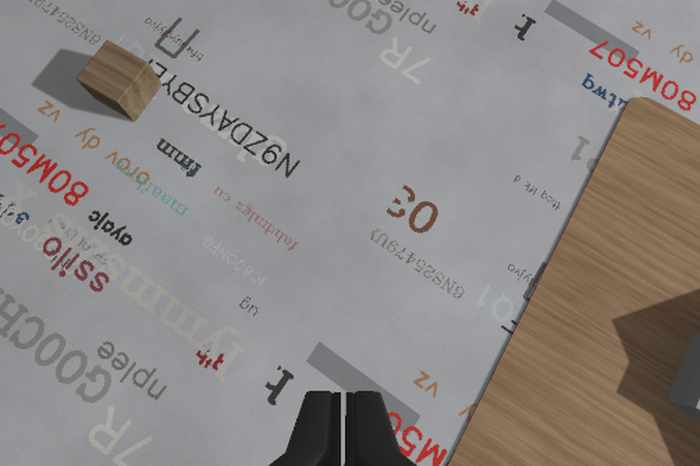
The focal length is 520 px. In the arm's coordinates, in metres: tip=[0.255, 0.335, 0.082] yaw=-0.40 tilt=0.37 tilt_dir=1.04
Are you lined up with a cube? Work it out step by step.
Cube: pixel (120, 79)
Where the gripper would land: (329, 385)
Error right in the image ≈ -0.090 m
Error up in the image ≈ 0.124 m
Image right, in the arm's axes = (cos(yaw), sin(yaw)) = (cos(-0.40), sin(-0.40)) = (0.921, -0.389)
Image up, in the arm's axes = (-sin(yaw), cos(yaw)) = (0.389, 0.921)
Move = error right × image right + error up × image up = -0.090 × (0.921, -0.389) + 0.124 × (0.389, 0.921) = (-0.035, 0.149) m
Target = tip + move = (0.255, 0.335) + (-0.035, 0.149) = (0.220, 0.484) m
Length of the move = √((-0.035)² + 0.149²) = 0.153 m
Lined up (within 0.02 m)? 0.153 ≥ 0.02, so no
